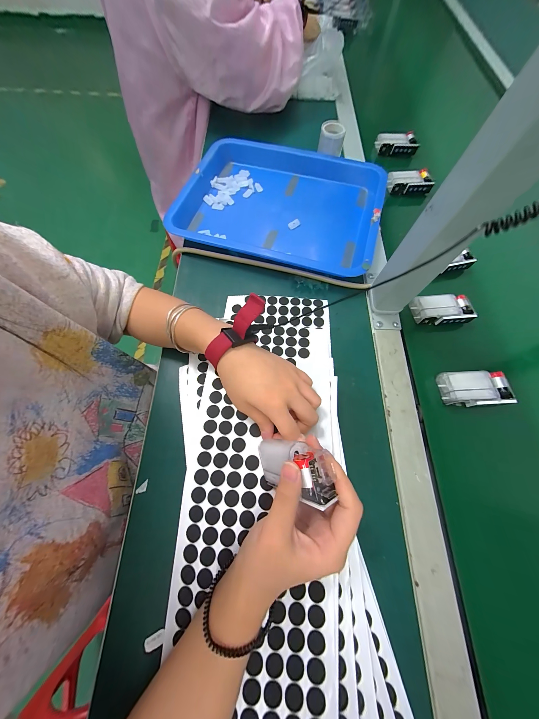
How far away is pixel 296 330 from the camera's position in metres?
0.313

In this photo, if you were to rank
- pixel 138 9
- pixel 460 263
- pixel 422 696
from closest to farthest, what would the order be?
pixel 422 696, pixel 460 263, pixel 138 9

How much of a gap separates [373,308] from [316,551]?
29.2 centimetres

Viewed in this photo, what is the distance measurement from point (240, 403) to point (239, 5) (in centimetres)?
63.3

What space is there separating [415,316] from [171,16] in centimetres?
63.8

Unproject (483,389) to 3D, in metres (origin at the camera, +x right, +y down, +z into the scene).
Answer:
(0.262, 0.037, 0.277)

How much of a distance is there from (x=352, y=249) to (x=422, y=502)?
1.201 feet

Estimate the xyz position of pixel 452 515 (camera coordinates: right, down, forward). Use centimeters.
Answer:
(57.9, 49.3, 71.8)

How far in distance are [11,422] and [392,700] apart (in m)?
0.389

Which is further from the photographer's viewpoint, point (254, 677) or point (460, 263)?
point (460, 263)

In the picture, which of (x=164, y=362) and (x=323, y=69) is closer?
(x=164, y=362)

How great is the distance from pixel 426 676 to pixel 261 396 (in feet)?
0.956

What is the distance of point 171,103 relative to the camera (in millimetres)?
476

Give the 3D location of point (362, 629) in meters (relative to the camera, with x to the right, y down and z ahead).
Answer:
(0.084, 0.242, 0.203)

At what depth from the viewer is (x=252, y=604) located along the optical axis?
163 millimetres

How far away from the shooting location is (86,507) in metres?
0.218

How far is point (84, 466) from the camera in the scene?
0.772 feet

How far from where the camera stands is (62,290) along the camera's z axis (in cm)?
21.4

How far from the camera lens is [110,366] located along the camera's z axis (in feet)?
0.891

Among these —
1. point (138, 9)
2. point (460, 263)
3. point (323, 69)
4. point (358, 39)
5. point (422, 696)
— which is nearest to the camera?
point (422, 696)

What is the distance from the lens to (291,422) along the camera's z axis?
0.213 metres

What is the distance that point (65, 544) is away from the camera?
18.7 centimetres

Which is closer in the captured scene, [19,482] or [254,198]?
[19,482]
